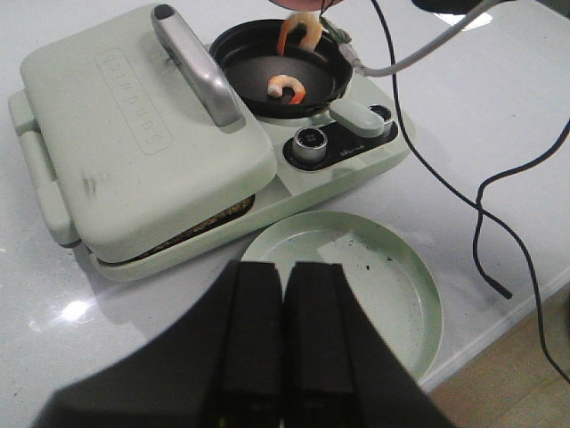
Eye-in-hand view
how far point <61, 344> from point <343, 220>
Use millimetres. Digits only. 273
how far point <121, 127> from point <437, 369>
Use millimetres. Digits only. 334
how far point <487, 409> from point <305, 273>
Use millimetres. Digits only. 1228
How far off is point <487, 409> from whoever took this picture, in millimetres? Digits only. 1104
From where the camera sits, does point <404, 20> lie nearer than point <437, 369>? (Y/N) N
